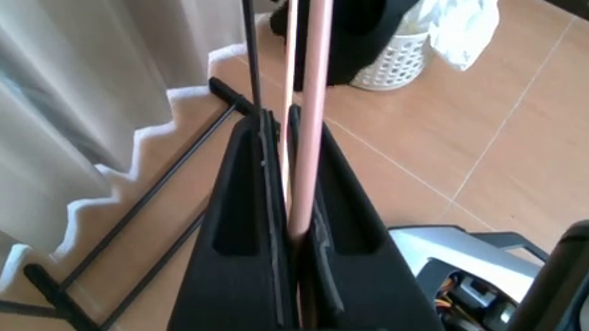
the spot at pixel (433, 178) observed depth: 1.3 m
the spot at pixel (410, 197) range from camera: 1.3 m
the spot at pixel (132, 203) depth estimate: 1.2 m
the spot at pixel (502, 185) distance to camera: 1.3 m
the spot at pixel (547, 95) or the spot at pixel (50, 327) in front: the spot at pixel (50, 327)
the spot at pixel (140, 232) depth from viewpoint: 1.2 m
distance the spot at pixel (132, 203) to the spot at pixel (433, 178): 0.9 m
